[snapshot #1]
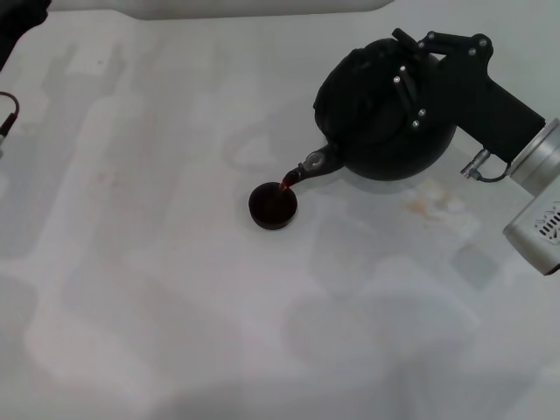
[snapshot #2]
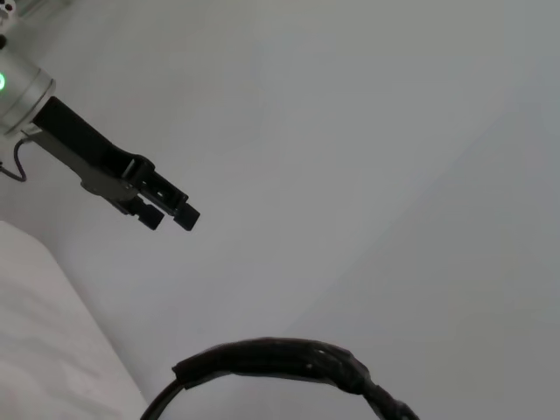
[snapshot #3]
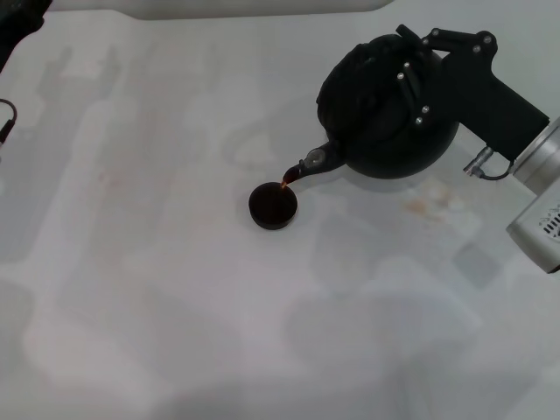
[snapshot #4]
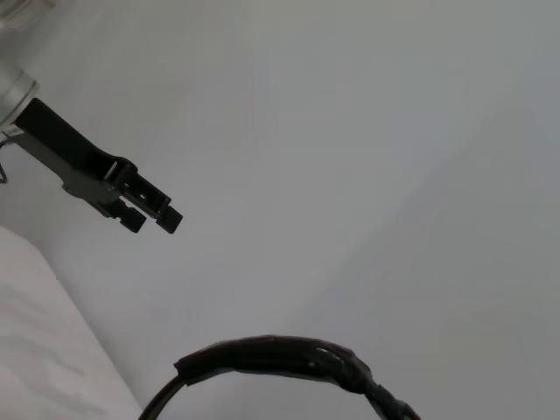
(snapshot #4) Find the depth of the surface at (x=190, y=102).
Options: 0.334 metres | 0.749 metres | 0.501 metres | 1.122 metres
0.749 metres
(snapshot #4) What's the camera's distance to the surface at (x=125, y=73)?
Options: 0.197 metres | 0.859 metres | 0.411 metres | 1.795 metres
0.859 metres
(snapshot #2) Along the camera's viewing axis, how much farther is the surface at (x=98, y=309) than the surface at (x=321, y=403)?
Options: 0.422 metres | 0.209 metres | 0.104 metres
0.209 metres
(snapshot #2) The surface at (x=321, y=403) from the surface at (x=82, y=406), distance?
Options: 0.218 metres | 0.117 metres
0.218 metres
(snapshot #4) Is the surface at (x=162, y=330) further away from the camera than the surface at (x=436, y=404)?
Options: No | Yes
Yes
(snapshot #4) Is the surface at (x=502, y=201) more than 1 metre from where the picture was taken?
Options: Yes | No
No
